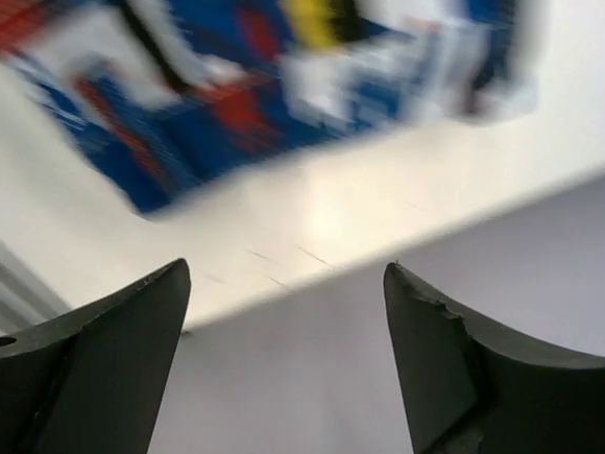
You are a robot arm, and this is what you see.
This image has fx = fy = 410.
Prompt: Estimate the distance between the camera and point (322, 287).
Response: Point (322, 287) is at a depth of 0.274m.

Prompt: Estimate the distance between the camera and point (127, 382).
Response: Point (127, 382) is at a depth of 0.096m.

Prompt: Estimate the distance between the camera and point (21, 243).
Response: Point (21, 243) is at a depth of 0.197m.

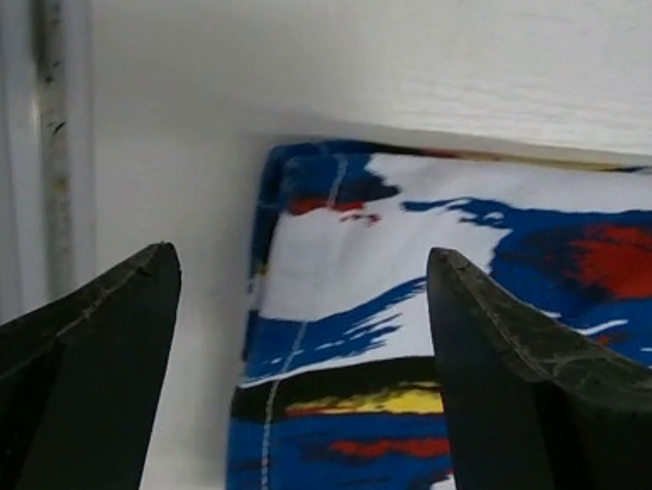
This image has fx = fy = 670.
Prompt: Estimate the distance between the camera and point (459, 155).
Response: Point (459, 155) is at a depth of 0.205m.

Prompt: Estimate the distance between the camera and point (327, 195).
Response: Point (327, 195) is at a depth of 0.201m.

Prompt: Estimate the distance between the camera and point (43, 189).
Response: Point (43, 189) is at a depth of 0.205m.

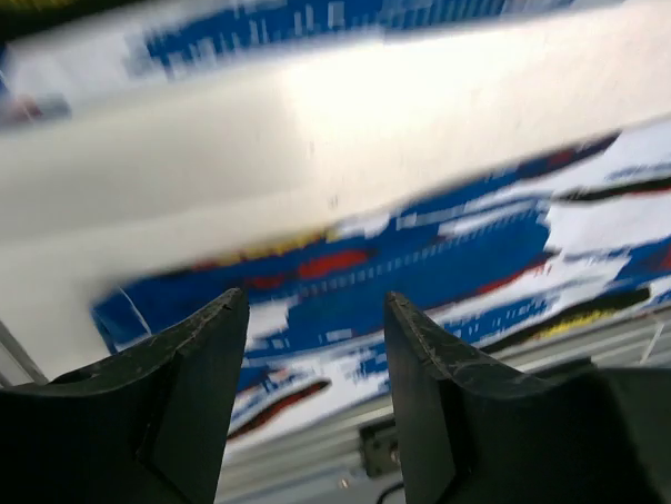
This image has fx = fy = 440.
Prompt: Estimate the distance between the camera and point (110, 228).
Response: Point (110, 228) is at a depth of 0.178m.

Prompt: Estimate the distance between the camera and point (116, 92).
Response: Point (116, 92) is at a depth of 0.149m.

Prompt: Estimate the distance between the camera and point (649, 175).
Response: Point (649, 175) is at a depth of 0.245m.

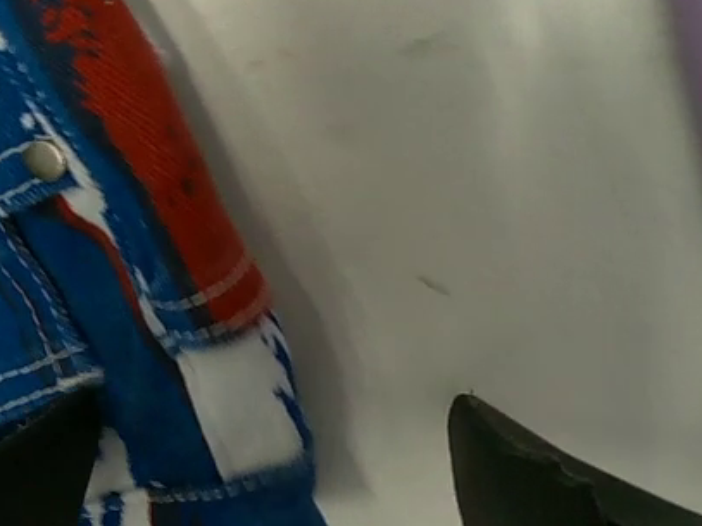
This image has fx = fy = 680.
Prompt: Estimate the distance between the camera and point (256, 45).
Response: Point (256, 45) is at a depth of 0.123m.

Prompt: Estimate the distance between the camera and point (556, 421).
Response: Point (556, 421) is at a depth of 0.156m.

Prompt: Estimate the distance between the camera and point (483, 500).
Response: Point (483, 500) is at a depth of 0.122m.

